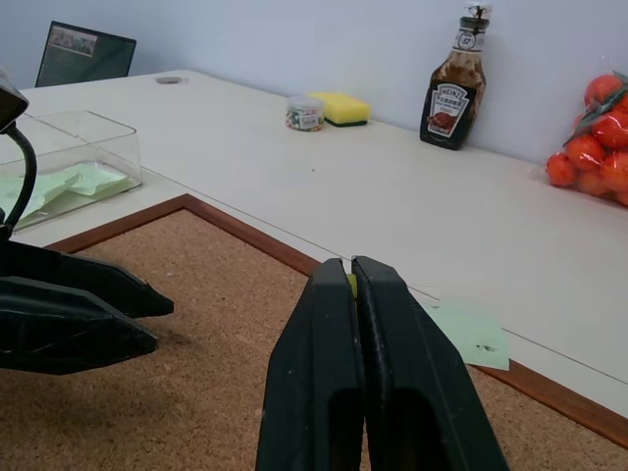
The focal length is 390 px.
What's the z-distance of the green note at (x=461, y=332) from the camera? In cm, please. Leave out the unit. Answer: 26.0
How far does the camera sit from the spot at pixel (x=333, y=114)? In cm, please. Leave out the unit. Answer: 62.5
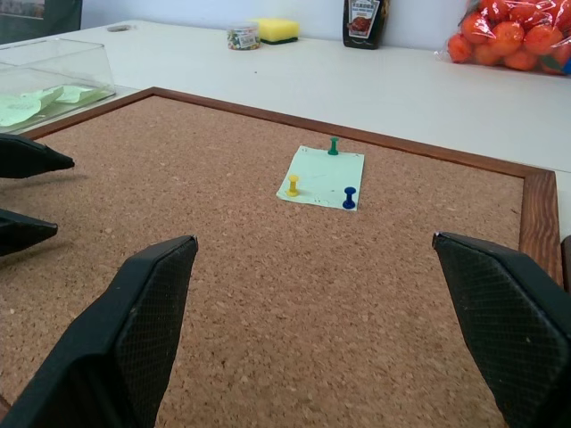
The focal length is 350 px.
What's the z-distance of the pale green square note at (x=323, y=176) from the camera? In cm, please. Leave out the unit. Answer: 24.4
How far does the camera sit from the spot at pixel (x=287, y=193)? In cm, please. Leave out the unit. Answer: 22.8
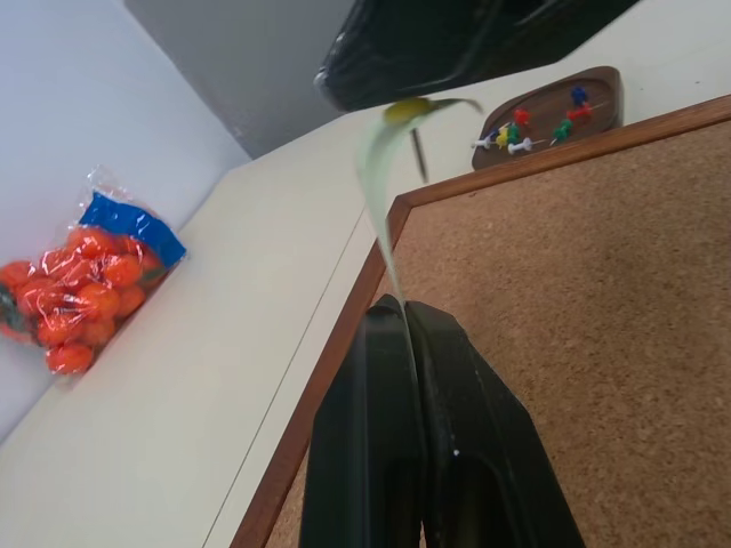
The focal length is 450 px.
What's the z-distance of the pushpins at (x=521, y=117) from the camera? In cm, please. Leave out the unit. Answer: 29.1
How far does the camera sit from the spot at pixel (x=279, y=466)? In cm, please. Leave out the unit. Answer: 20.8
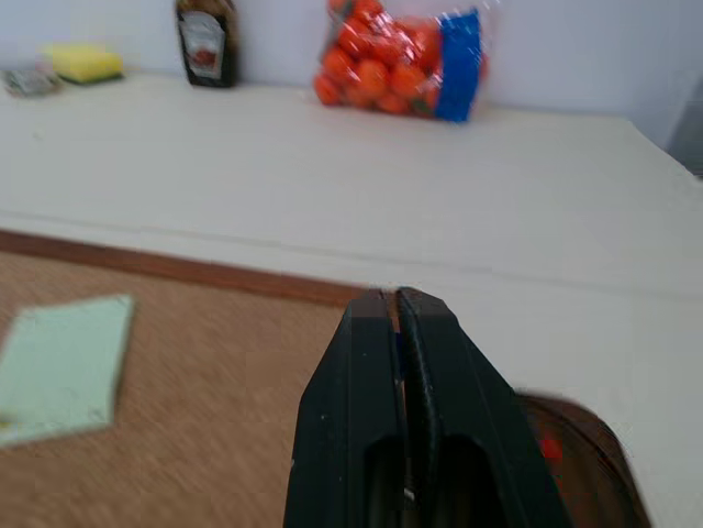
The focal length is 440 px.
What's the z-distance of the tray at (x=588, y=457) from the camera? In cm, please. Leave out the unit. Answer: 16.8
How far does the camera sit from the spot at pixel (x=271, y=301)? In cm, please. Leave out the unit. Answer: 23.0
